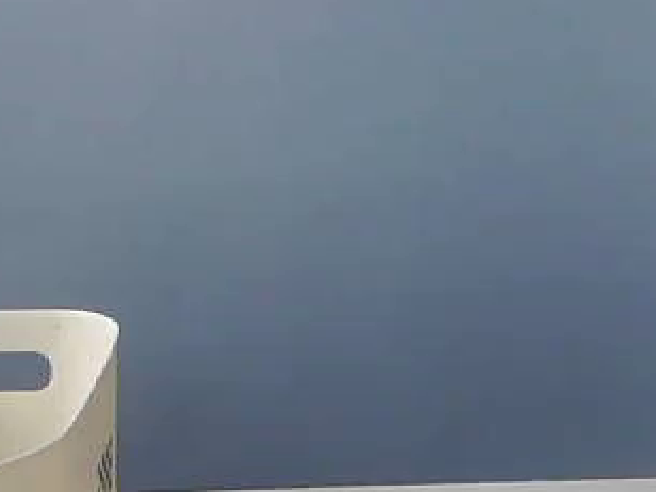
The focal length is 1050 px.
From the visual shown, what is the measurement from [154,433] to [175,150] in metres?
0.280

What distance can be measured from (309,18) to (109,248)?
0.912 feet

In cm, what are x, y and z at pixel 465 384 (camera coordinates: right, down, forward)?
(13.4, 13.6, 103.6)

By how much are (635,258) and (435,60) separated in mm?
271

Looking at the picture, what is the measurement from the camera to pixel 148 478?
40.35 inches

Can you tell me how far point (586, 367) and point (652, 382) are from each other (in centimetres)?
6.8

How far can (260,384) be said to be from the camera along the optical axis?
1.015 metres

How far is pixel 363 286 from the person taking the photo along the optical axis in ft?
3.292

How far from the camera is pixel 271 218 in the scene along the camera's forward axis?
98.0 cm

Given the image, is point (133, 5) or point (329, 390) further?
point (329, 390)

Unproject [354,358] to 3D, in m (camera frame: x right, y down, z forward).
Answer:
(0.026, 0.110, 1.019)

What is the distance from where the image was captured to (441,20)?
95.7cm

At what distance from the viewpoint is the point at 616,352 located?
3.433ft

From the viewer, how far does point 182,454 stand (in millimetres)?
1022

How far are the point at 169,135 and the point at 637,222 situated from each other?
44.5cm

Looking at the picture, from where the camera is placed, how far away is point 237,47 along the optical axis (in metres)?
0.944

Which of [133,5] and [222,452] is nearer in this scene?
[133,5]

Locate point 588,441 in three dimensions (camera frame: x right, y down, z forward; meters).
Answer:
(0.258, 0.195, 1.065)

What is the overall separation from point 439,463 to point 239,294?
0.872 ft

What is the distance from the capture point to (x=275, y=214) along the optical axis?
0.980 metres
